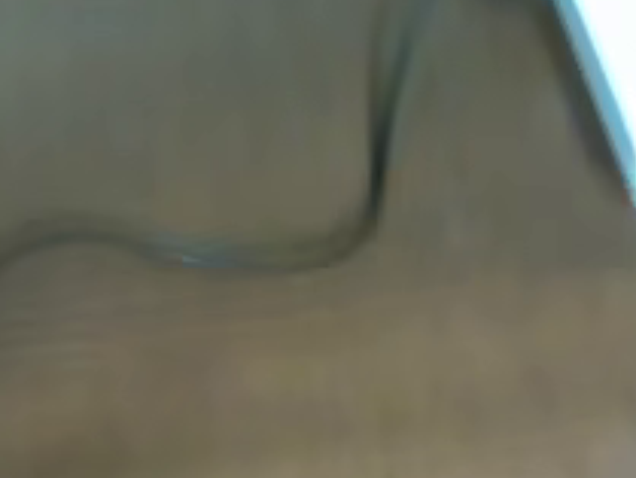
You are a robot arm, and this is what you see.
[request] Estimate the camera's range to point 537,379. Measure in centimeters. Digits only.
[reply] 37.8
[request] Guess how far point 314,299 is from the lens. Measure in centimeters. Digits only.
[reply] 40.9
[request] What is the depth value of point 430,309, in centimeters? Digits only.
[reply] 40.0
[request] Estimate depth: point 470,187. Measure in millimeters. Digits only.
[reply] 436
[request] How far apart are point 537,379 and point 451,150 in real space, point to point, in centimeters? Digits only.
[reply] 11.4
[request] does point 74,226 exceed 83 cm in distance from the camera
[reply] nope
